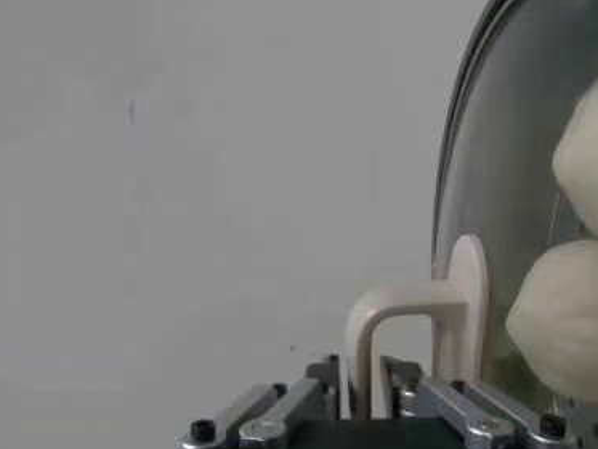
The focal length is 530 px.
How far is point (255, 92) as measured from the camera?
485 mm

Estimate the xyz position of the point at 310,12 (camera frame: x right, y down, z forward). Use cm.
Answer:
(1.1, -18.8, 47.4)

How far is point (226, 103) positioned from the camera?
1.596 feet

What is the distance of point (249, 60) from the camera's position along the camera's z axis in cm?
48.1

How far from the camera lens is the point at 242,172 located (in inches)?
19.42

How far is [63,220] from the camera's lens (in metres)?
0.499

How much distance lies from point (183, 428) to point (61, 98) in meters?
0.328

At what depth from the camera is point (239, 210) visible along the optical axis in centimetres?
49.7

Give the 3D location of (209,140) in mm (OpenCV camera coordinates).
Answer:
(-81, -76, 491)

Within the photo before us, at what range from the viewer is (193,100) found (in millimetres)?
487

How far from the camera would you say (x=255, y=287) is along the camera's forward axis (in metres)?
0.503

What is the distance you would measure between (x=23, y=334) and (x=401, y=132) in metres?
0.402

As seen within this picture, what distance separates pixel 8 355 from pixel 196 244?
0.683ft

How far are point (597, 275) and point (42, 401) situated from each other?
19.66 inches

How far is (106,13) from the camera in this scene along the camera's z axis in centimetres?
48.0

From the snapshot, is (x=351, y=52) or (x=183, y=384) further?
(x=183, y=384)

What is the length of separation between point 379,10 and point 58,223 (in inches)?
13.77

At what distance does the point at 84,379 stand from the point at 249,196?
237mm

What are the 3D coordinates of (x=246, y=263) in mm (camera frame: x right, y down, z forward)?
(-49, 37, 501)
